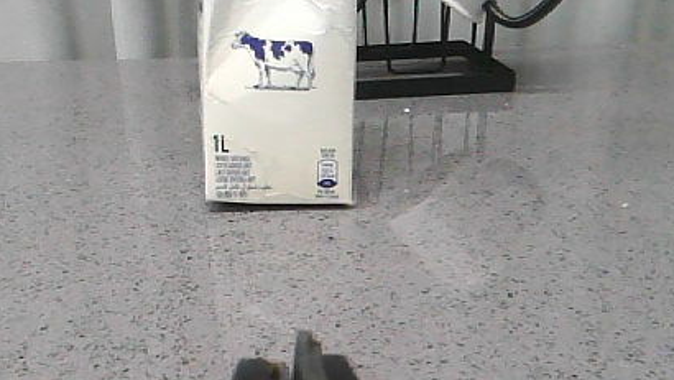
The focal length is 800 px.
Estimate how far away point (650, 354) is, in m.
0.28
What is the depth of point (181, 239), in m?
0.38
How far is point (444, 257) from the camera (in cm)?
35.4
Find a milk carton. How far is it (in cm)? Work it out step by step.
Pixel: (278, 35)
Edges: (197, 34), (355, 38)
Apparent span = √((355 - 197)² + (38 - 34)²) = 158 px
True span ≈ 7.3 cm
Distance = focal length × true span / apparent span = 800 × 7.3 / 158 = 37.0 cm
